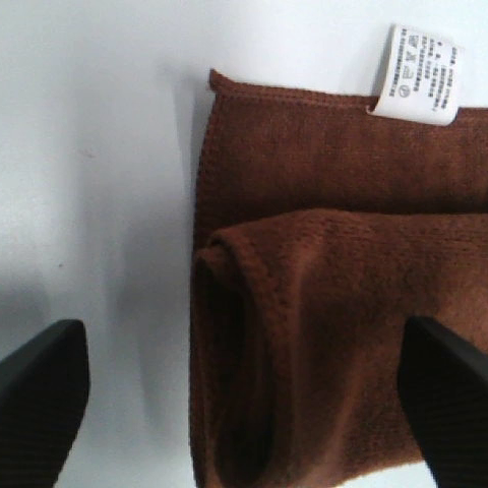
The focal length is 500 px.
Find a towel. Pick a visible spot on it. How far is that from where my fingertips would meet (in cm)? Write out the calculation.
Where the fingertips would meet: pixel (243, 353), depth ≈ 12.1 cm
Towel: pixel (346, 223), depth ≈ 12.4 cm
Forward = object depth − fingertip depth = 12.4 − 12.1 = 0.3 cm
Right of the fingertips ≈ 2.5 cm
Down from the fingertips ≈ -3.1 cm
Distance = √(forward² + right² + down²) = √(0.3² + 2.5² + (-3.1)²) = 4.0 cm
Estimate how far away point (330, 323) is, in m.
0.116
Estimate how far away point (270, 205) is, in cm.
15.2
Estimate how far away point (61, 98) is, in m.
0.135
